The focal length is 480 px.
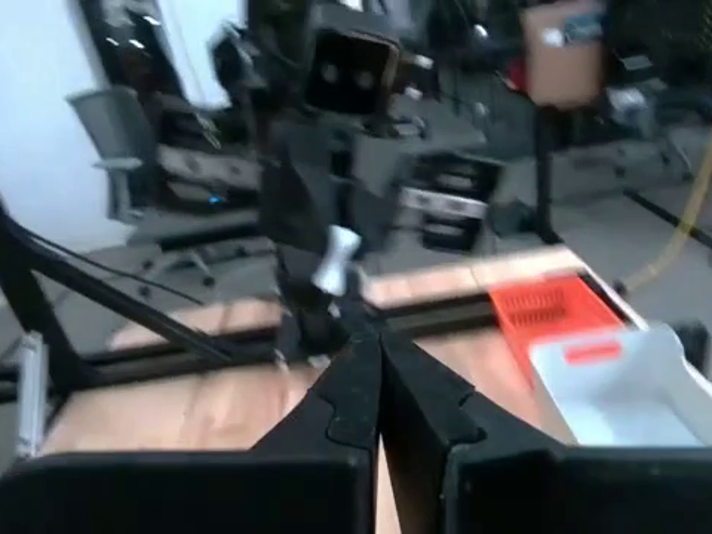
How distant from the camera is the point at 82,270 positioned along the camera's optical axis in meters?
0.595

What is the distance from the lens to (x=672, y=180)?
9.975ft

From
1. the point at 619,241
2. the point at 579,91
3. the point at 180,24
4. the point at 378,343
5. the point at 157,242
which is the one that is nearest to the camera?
the point at 378,343

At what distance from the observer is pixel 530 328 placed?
62.6 centimetres

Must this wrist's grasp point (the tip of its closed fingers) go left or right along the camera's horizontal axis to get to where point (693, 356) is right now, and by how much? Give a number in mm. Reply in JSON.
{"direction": "right", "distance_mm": 343}

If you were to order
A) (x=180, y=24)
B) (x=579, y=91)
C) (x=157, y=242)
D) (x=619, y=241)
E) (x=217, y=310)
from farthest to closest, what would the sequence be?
(x=180, y=24) → (x=619, y=241) → (x=579, y=91) → (x=157, y=242) → (x=217, y=310)

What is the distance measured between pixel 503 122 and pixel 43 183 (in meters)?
3.106

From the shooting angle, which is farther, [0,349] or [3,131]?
[3,131]

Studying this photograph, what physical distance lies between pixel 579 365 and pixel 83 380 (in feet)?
2.079

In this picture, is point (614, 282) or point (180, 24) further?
point (180, 24)

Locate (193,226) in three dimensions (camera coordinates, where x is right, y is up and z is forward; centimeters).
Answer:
(-35.0, 8.8, 101.8)

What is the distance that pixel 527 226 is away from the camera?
274.3cm

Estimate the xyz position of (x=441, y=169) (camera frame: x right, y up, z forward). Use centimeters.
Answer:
(4.9, 5.6, 27.8)

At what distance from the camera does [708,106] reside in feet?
9.960

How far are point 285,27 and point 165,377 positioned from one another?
52.5 centimetres

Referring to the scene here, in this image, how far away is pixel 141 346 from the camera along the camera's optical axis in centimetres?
70.9

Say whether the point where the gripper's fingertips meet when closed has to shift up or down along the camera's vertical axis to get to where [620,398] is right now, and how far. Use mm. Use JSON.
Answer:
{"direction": "down", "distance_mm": 115}

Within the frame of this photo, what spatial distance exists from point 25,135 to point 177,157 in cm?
333.4

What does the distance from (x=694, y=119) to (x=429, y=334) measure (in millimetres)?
3357

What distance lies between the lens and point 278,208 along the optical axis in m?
0.244

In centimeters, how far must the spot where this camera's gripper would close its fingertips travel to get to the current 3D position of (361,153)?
15.7

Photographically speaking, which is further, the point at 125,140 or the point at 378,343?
the point at 125,140

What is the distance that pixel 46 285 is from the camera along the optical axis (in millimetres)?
627

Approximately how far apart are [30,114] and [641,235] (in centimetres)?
358.6

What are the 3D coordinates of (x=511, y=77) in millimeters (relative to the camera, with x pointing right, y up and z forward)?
(821, 1005, 2570)

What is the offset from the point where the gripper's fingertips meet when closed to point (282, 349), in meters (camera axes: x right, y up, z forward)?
(-0.105, -0.092, 0.532)

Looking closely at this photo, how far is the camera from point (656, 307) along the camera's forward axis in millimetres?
1985
